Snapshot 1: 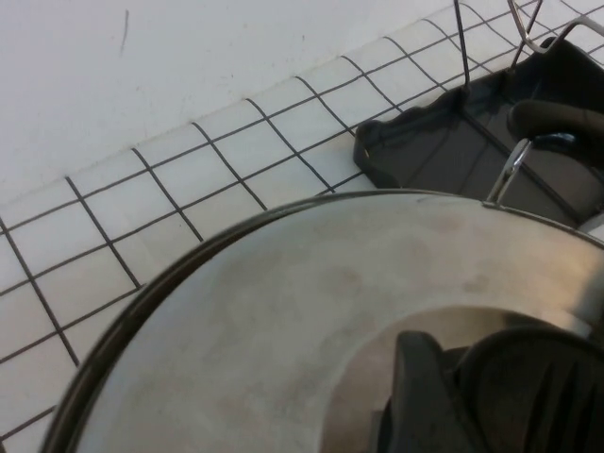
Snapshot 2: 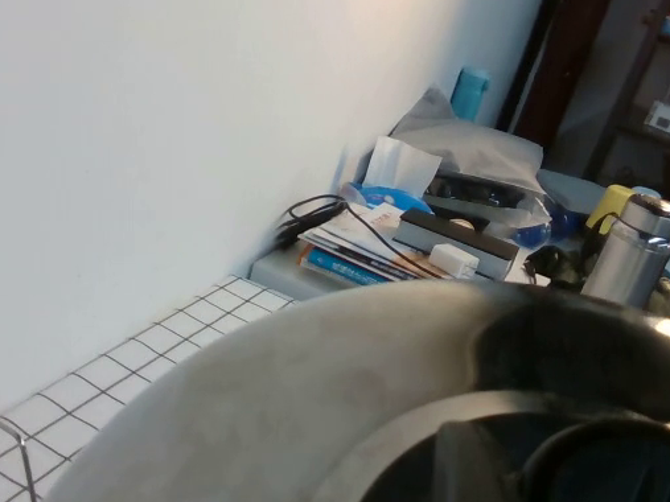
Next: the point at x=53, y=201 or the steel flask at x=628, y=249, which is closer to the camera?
the point at x=53, y=201
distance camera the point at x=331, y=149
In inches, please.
49.2 inches
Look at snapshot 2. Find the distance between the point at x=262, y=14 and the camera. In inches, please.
34.5 inches
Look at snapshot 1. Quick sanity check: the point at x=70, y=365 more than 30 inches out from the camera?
no
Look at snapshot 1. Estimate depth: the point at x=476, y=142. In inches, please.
17.1 inches
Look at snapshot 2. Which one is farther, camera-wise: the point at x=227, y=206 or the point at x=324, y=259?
the point at x=324, y=259
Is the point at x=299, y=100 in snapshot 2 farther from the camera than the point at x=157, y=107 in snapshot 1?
yes
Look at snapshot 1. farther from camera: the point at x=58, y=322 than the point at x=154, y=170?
no
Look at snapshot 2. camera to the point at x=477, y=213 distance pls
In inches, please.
59.7 inches
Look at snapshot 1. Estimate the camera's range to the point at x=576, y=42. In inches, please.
20.6 inches
